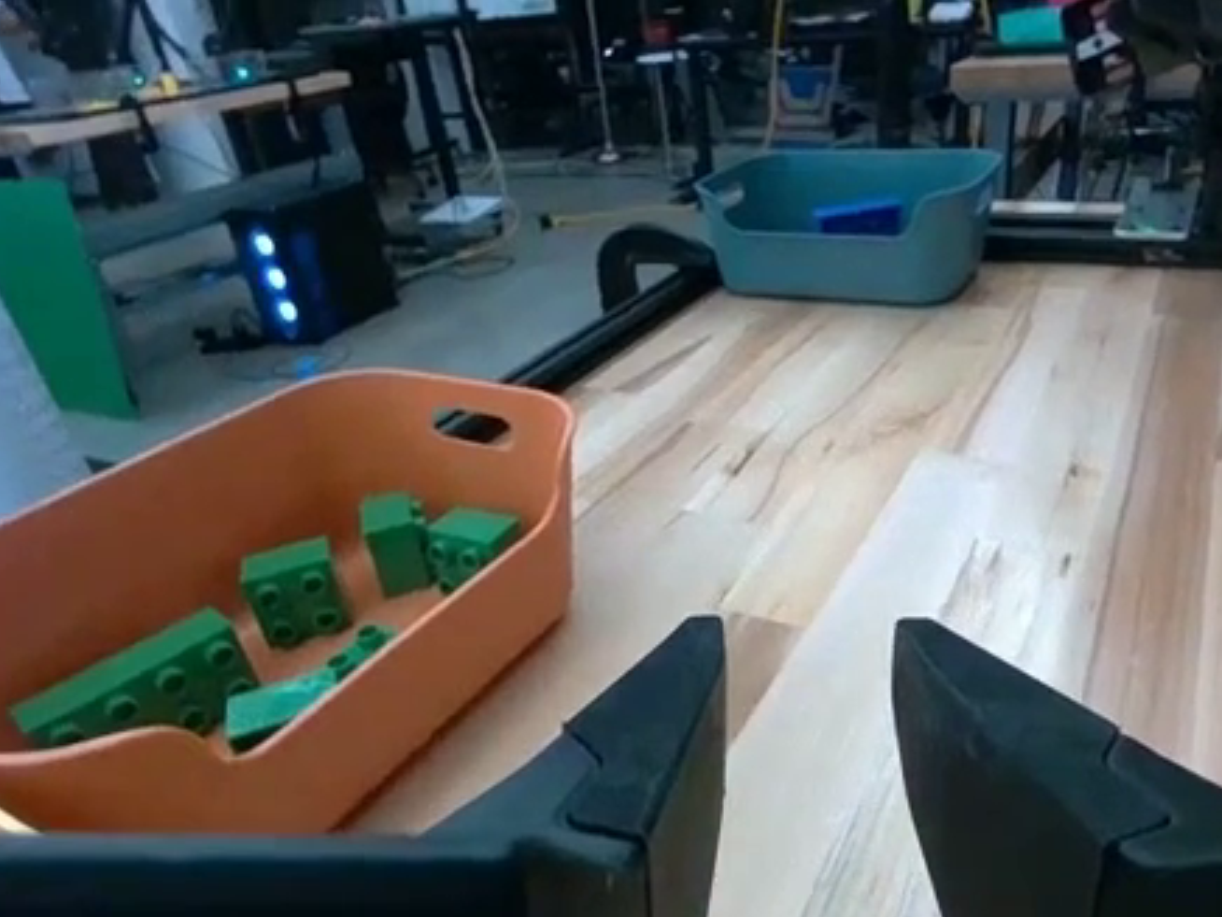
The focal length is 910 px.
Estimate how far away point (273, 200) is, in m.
3.41
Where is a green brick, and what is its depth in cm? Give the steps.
Pixel: (472, 534)
Edge pixels: (432, 566), (497, 513)
Size in pixels = sqrt((497 - 432)^2 + (566 - 513)^2) = 84 px
Real size ≈ 3.3 cm
Distance from the camera = focal length * real size / size in pixels = 910 * 3.3 / 84 = 35.8 cm
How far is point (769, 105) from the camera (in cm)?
533.4
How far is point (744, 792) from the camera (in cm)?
27.3
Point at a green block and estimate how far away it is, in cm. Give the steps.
Pixel: (290, 573)
Edge pixels: (279, 547), (306, 638)
Size in pixels = sqrt((306 - 279)^2 + (638 - 547)^2) = 95 px
Real size ≈ 3.7 cm
Distance from the camera = focal length * real size / size in pixels = 910 * 3.7 / 95 = 35.4 cm
